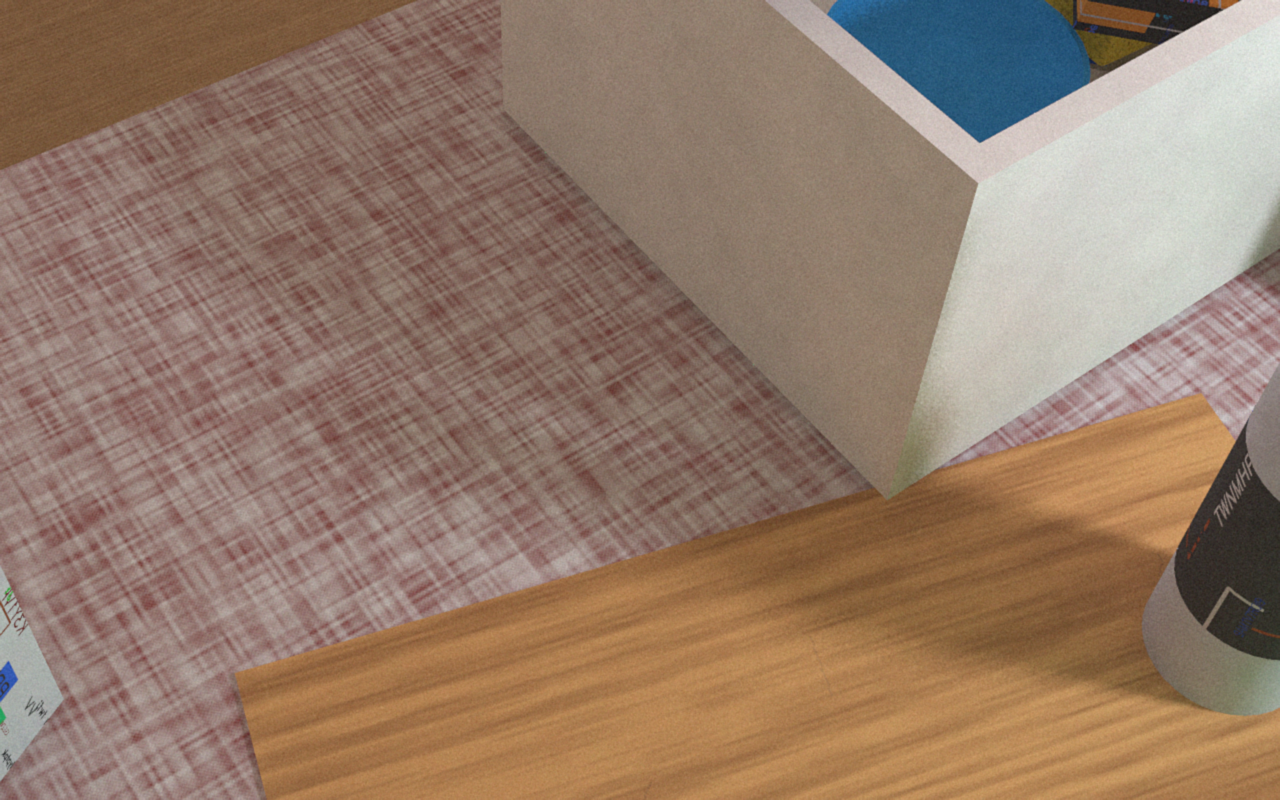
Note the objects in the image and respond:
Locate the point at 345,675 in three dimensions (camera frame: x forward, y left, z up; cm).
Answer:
(59.1, 10.2, -9.6)

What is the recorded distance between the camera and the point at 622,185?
0.706 metres

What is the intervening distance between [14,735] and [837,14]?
0.466 m

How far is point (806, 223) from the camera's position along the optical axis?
0.602 m

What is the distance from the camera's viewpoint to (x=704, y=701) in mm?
591

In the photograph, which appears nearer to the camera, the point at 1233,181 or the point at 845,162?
the point at 845,162

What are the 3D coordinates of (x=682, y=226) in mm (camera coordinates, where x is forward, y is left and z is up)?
(679, -17, 69)

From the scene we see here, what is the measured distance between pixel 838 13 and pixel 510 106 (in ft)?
0.514

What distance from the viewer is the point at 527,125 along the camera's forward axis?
0.754 meters

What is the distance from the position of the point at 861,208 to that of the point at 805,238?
41 mm

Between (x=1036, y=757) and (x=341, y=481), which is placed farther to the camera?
(x=341, y=481)

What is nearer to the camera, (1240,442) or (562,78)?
(1240,442)

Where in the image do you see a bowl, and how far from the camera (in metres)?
[973,55], 0.794 metres

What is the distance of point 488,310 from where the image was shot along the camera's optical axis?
0.697 metres

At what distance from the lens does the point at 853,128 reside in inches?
21.71

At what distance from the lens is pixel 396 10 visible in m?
0.807

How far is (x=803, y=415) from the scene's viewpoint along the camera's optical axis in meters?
0.671

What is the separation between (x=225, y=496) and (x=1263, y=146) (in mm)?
412
